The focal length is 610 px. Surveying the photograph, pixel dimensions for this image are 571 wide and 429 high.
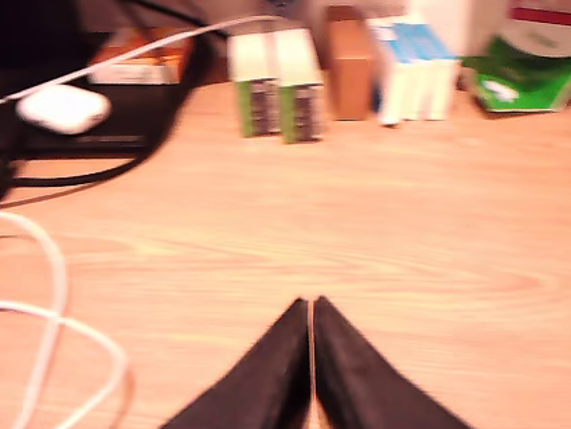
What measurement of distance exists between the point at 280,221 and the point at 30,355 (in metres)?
0.163

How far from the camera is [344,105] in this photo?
50.0 cm

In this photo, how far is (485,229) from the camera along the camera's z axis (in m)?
0.374

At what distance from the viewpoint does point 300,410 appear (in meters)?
0.109

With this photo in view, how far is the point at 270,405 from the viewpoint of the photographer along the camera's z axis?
0.287 feet

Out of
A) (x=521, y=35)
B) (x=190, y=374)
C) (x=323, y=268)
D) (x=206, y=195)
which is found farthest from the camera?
(x=521, y=35)

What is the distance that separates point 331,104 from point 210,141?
116 millimetres

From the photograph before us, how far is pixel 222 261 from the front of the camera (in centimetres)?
36.2

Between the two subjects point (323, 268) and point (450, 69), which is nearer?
point (323, 268)

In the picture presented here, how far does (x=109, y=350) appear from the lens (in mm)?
309

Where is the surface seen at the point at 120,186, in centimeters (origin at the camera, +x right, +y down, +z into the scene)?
(-11.9, -2.0, 43.9)

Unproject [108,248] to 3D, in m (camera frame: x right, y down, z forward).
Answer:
(-0.109, 0.021, 0.379)

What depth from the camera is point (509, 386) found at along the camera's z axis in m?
0.278

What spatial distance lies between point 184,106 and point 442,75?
0.743 ft

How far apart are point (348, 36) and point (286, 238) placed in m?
0.231

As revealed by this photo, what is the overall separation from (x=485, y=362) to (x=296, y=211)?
15.8 centimetres

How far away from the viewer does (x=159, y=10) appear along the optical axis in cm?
59.2

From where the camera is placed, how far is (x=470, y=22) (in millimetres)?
572

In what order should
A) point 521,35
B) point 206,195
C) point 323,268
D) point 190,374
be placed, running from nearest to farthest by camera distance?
1. point 190,374
2. point 323,268
3. point 206,195
4. point 521,35

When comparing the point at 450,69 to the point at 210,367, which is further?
the point at 450,69

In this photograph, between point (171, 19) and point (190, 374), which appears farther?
point (171, 19)

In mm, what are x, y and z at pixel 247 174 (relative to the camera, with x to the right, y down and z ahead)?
(-28, -30, 444)

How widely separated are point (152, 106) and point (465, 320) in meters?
0.318
